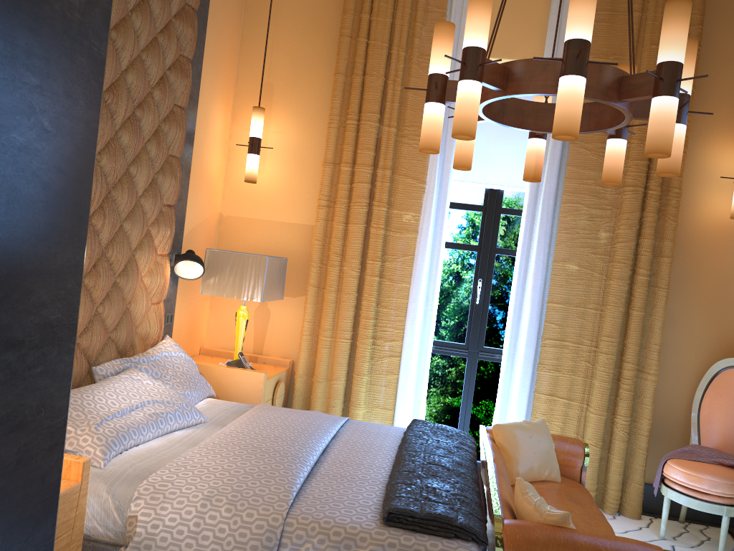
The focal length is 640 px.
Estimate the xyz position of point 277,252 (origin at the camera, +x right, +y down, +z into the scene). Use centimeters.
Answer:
(-67, -27, 472)

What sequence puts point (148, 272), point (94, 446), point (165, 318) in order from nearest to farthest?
point (94, 446), point (148, 272), point (165, 318)

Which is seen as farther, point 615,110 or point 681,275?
point 681,275

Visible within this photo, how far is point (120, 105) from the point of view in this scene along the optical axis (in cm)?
309

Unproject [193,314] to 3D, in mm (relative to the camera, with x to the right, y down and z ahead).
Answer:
(-1236, 184, 4538)

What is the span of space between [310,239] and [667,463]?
2.79 meters

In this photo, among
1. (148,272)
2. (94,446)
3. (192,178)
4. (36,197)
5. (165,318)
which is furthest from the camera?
(192,178)

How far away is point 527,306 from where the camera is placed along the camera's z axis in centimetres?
433

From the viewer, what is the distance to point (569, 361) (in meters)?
4.30

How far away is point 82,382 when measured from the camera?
313 cm

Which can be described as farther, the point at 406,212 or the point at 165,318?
the point at 406,212

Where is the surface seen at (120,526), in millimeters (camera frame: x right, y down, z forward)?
(-894, 864, 2307)

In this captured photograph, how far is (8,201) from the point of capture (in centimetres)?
80

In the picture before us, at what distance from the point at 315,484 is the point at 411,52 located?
3.07 m

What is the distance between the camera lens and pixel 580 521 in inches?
115

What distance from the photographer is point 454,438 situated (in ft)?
11.0

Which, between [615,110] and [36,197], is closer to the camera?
[36,197]

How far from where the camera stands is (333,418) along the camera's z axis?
140 inches

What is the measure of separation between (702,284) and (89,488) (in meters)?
3.91

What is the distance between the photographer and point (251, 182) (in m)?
4.57

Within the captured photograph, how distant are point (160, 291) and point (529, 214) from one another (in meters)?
2.47

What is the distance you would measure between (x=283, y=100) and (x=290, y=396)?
2188 mm

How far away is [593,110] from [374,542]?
6.54 ft
